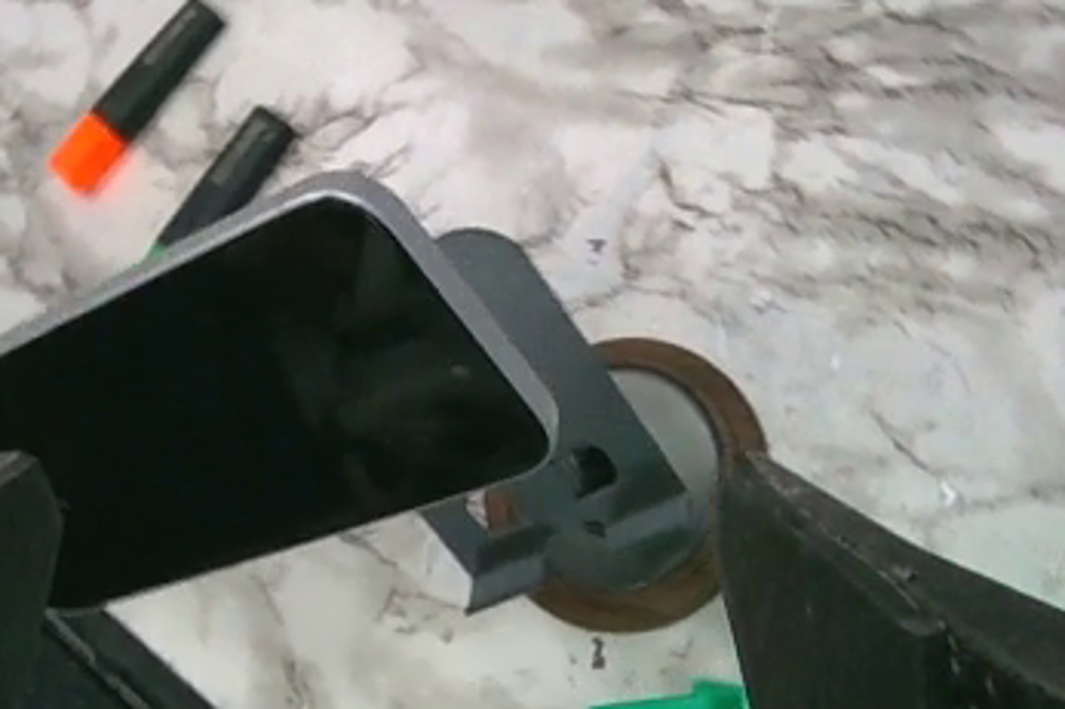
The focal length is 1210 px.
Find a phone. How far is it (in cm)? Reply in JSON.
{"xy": [296, 375], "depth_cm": 22.5}
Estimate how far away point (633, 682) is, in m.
0.364
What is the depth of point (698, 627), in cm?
35.9
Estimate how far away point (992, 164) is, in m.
0.359
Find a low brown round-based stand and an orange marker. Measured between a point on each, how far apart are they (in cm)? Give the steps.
Low brown round-based stand: pixel (615, 612), depth ≈ 37.0 cm
Orange marker: pixel (96, 142), depth ≈ 55.2 cm
Difference in the image plane ≈ 27.0 cm
Depth difference = 55.2 - 37.0 = 18.2 cm
Distance = sqrt(difference in the image plane^2 + depth difference^2) = sqrt(27.0^2 + 18.2^2) = 32.6 cm
